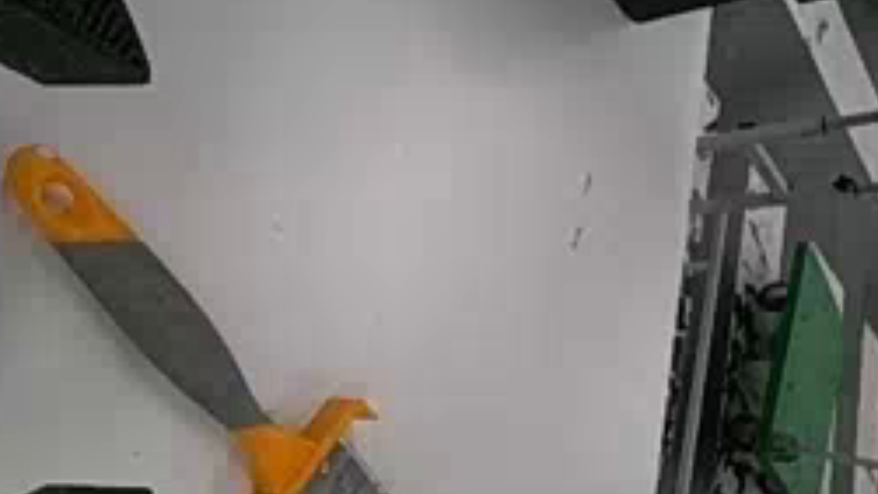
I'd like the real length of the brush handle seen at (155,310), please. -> 114 mm.
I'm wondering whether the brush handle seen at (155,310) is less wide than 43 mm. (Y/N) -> Y.
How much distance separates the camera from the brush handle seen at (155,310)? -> 238 mm.
